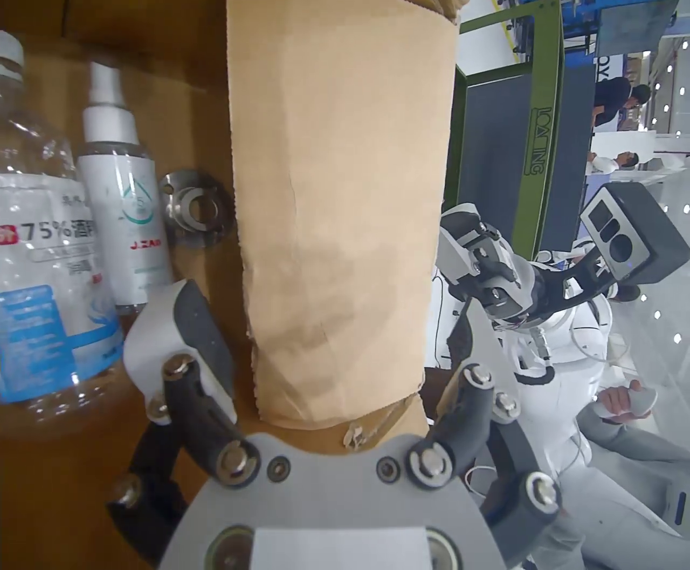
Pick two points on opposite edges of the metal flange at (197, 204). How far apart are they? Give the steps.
True size: about 5.5 cm
Edges: (192, 169), (205, 247)
Size in the image = sqrt((205 - 192)^2 + (247 - 169)^2) = 79 px
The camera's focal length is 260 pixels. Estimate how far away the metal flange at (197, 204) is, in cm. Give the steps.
Depth = focal length * true size / size in the image = 260 * 5.5 / 79 = 18.1 cm
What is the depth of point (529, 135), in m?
0.61
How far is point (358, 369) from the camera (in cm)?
15.5
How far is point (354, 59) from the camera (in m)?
0.12
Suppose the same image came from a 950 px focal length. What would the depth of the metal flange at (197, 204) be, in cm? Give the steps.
Depth = focal length * true size / size in the image = 950 * 5.5 / 79 = 66.1 cm
